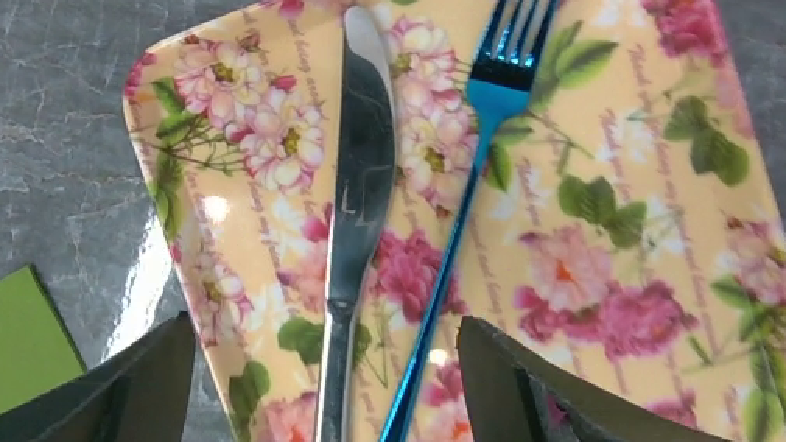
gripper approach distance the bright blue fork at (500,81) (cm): 11
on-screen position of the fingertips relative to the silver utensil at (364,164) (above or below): below
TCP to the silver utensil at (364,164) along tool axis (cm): 9
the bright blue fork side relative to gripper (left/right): right
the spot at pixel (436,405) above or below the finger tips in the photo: below
